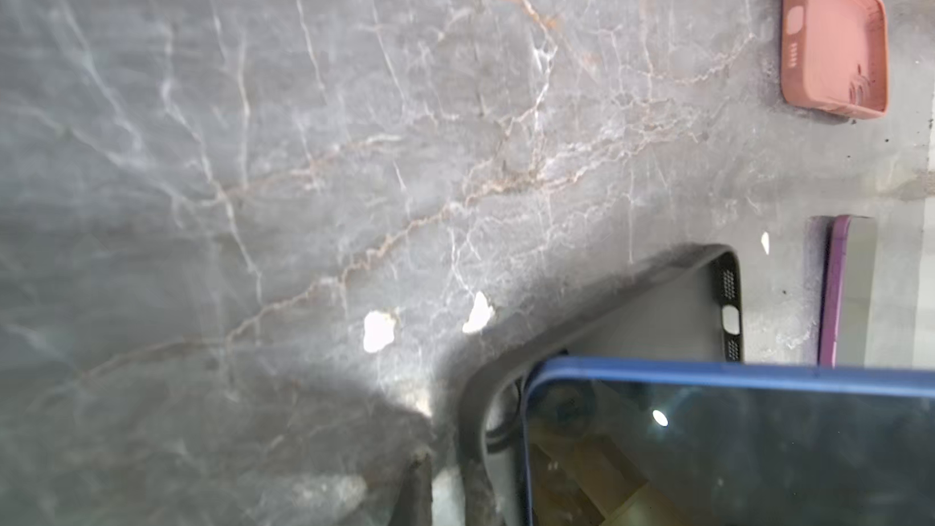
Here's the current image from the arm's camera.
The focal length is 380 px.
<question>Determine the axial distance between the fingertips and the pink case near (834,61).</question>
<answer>20.0 cm.</answer>
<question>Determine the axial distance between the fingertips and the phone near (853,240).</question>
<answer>17.0 cm.</answer>
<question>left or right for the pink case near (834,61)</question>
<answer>Right.</answer>
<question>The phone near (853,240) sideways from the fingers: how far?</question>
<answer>Right 27.3 cm.</answer>
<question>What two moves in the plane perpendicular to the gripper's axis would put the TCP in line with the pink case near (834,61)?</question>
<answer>Right 24.3 cm, up 8.5 cm.</answer>
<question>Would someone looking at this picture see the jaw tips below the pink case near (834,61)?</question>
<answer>Yes.</answer>
